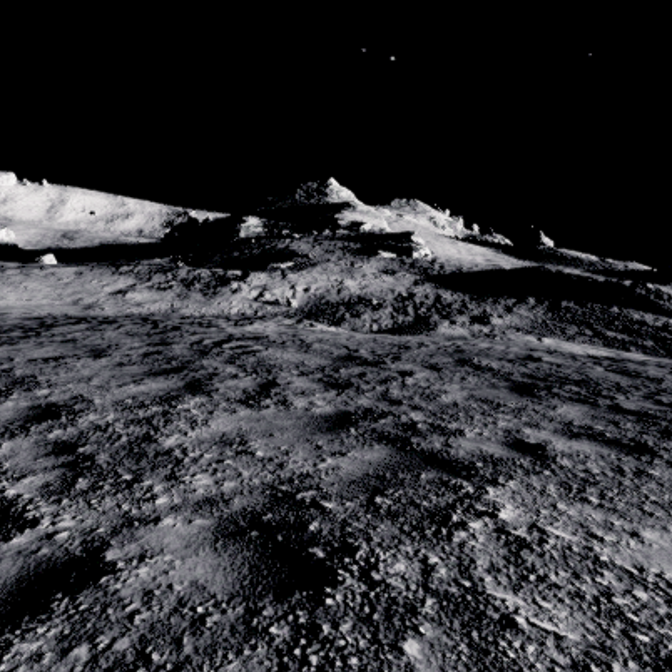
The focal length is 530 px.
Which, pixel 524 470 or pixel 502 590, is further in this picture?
pixel 524 470

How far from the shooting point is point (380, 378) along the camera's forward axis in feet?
30.8

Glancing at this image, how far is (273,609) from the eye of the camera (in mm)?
2178

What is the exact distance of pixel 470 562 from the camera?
103 inches

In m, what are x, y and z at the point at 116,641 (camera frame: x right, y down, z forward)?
(-0.77, 1.06, 1.95)

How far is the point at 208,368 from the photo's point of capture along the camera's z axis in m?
9.44

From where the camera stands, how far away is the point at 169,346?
40.5 ft

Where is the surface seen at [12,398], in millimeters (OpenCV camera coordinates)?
(-3882, 733, 6378)

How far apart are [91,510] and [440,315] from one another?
26741 mm

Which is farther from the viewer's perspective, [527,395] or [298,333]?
[298,333]

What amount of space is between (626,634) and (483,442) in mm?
3323

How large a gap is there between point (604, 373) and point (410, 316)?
17053 millimetres

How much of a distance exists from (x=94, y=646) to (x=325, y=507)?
1655 mm

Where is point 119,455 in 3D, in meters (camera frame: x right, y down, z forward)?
(-1.75, 0.95, 4.36)

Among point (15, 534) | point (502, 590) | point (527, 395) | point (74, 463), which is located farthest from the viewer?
point (527, 395)

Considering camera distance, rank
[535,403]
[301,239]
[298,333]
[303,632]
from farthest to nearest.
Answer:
[301,239]
[298,333]
[535,403]
[303,632]

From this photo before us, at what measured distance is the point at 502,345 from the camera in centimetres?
1891

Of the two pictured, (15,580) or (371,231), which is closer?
(15,580)

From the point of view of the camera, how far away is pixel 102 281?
3049cm

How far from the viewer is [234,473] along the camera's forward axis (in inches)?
160

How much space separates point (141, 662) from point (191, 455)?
2.69 meters

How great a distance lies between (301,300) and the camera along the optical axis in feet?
104

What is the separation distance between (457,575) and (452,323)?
24.4 meters
